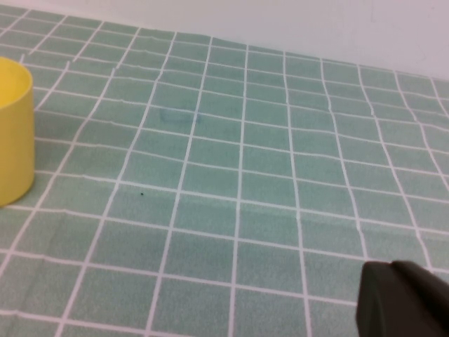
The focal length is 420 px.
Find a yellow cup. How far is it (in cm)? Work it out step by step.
Location: (14, 133)
Edge pixels: (17, 62), (17, 199)
Apparent size = 199 - 62 = 137 px
Real size ≈ 9.5 cm
Distance = focal length * real size / apparent size = 420 * 9.5 / 137 = 29.1 cm
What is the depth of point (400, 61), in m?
0.563
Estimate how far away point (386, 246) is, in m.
0.328
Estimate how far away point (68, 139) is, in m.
0.369
